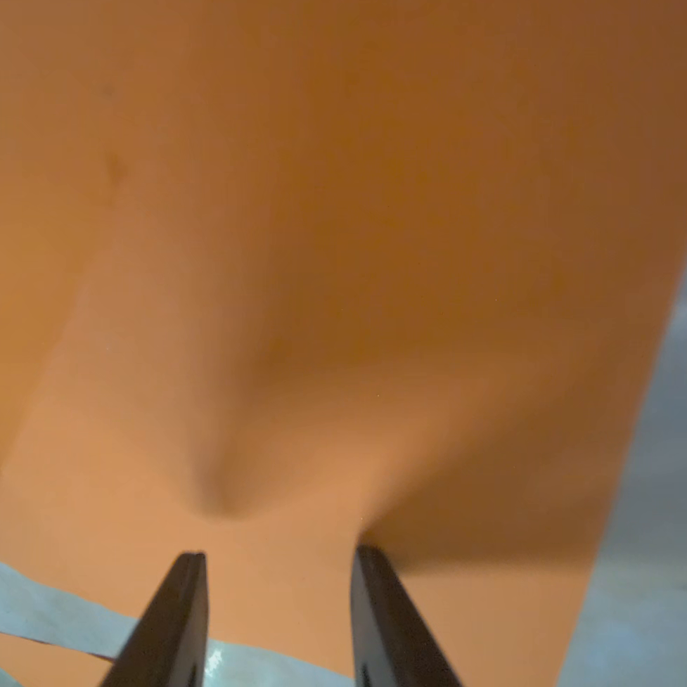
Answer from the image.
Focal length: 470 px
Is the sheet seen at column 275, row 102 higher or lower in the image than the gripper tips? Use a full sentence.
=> The sheet seen at column 275, row 102 is higher in the image.
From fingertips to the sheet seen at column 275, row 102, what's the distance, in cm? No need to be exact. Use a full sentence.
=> The straight-line distance between the gripper tips and the sheet seen at column 275, row 102 is 8 cm.
